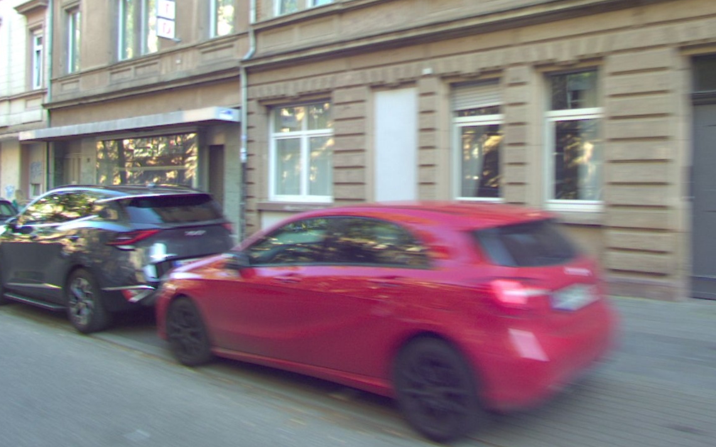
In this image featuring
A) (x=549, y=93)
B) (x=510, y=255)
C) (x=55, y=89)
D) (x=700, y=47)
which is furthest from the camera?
(x=55, y=89)

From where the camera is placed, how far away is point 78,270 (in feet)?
23.1

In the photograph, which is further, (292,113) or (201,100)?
(201,100)

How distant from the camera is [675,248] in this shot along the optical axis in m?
7.93

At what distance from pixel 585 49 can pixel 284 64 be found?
236 inches

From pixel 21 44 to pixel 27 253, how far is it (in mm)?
16627

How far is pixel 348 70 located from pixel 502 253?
26.5ft

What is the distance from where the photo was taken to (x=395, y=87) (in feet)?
35.2

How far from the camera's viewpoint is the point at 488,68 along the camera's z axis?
31.1ft

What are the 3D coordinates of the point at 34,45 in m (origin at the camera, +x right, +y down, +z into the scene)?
(-10.98, -5.89, 20.91)

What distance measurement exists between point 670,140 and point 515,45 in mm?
2593

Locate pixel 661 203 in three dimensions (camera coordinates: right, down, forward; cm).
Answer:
(386, -26, 798)

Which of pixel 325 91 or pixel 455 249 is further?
pixel 325 91

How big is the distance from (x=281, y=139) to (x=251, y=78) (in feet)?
4.62

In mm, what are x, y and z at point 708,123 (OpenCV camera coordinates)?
(4423, -1231, 7848)

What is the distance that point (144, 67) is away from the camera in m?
16.0

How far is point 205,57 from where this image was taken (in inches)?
567

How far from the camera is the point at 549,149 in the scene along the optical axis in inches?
365

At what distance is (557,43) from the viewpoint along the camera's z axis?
8749 millimetres

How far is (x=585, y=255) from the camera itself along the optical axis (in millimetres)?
4273

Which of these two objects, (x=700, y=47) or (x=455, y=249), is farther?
(x=700, y=47)

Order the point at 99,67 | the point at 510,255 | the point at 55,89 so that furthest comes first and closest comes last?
the point at 55,89 > the point at 99,67 > the point at 510,255

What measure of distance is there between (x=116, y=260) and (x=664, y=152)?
6658 mm
